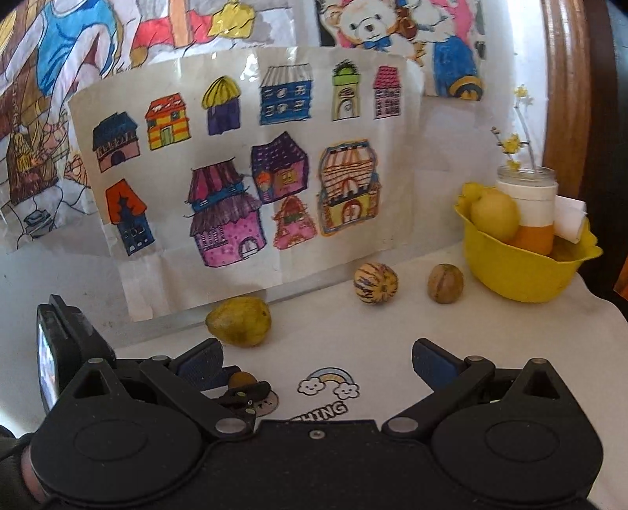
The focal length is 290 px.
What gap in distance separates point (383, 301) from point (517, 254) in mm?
171

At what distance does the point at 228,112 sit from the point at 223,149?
3.7 centimetres

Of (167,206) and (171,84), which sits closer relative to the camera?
(171,84)

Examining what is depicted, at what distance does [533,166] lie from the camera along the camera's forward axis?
287 mm

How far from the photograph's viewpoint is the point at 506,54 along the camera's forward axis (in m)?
0.285

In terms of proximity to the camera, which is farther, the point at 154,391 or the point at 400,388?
the point at 400,388

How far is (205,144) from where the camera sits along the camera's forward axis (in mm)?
241

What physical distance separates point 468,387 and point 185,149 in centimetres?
27.4

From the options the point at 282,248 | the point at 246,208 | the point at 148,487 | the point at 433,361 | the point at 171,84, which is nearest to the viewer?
the point at 148,487

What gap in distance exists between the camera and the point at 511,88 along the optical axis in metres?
0.314

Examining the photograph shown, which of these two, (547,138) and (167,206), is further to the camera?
(547,138)

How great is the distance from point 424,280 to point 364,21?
33.1cm

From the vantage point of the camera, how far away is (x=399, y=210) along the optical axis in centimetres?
36.6

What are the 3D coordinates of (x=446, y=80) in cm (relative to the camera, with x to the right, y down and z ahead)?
(16.5, -24.2, 28.9)

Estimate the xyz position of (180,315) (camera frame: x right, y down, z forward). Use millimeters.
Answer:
(-165, 53, 328)

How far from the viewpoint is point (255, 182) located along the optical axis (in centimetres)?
27.8

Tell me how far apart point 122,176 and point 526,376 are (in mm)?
315

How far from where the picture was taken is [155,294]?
0.949ft

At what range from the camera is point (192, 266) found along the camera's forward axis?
29.9 cm

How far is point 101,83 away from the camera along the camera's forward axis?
0.162 meters

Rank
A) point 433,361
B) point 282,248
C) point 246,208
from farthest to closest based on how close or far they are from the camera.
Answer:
point 282,248, point 246,208, point 433,361

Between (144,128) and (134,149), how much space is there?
22 mm

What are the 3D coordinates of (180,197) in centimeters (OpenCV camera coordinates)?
(-13.3, -7.2, 25.9)
